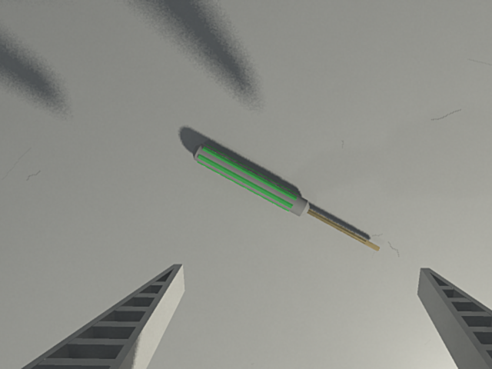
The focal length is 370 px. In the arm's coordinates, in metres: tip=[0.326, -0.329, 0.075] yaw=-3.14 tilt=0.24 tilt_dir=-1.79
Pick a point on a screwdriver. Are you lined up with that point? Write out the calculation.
Screwdriver: at (263, 186)
Spot straight below the gripper: (292, 243)
Error right in the picture ≈ -0.018 m
Error up in the picture ≈ 0.036 m
Picture right, in the arm's axes = (cos(yaw), sin(yaw)) = (cos(-3.14), sin(-3.14)) = (-1.000, -0.002)
Picture up, in the arm's axes = (-sin(yaw), cos(yaw)) = (0.002, -1.000)
Move = error right · picture right + error up · picture up = -0.018 · (-1.000, -0.002) + 0.036 · (0.002, -1.000) = (0.018, -0.036) m
New position = tip + move = (0.326, -0.329) + (0.018, -0.036) = (0.344, -0.365) m
Distance to move = √(0.018² + (-0.036)²) = 0.040 m
Lined up (within 0.02 m)? 0.040 ≥ 0.02, so no
